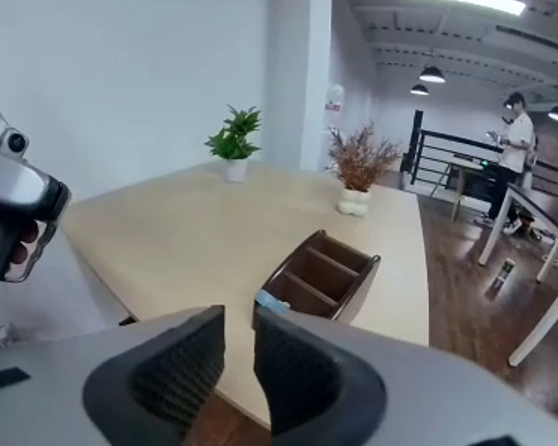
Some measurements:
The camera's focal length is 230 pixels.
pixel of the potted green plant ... (235, 140)
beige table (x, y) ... (203, 224)
